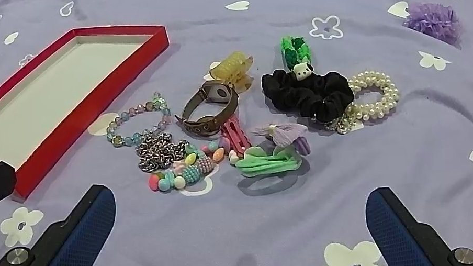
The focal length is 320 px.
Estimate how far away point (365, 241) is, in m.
0.177
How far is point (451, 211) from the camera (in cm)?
17.9
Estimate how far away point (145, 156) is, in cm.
27.6
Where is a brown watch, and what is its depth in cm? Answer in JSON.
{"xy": [212, 91], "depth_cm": 32.6}
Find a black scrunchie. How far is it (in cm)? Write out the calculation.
Location: (319, 99)
Endpoints: (265, 94), (353, 99)
Span in pixels = √((353 − 265)² + (99 − 94)²) = 88 px
Physical span ≈ 8.1 cm
Distance from the camera = focal length × physical span / span in pixels = 320 × 8.1 / 88 = 29.5 cm
